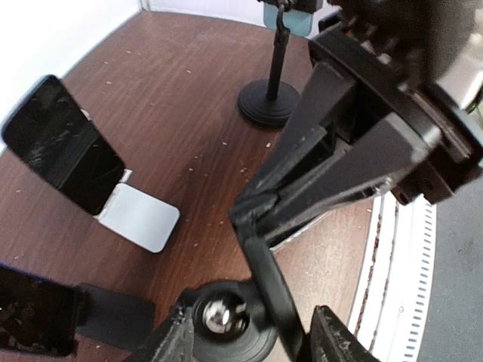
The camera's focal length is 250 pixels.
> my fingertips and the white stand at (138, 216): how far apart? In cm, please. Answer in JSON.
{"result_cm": 27.1}
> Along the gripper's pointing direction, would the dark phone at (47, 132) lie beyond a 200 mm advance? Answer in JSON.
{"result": false}
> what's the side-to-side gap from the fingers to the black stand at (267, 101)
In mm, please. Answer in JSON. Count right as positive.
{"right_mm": 28}
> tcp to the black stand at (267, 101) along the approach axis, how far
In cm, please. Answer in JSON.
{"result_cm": 37.5}
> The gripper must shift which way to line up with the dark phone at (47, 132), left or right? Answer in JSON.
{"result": "left"}
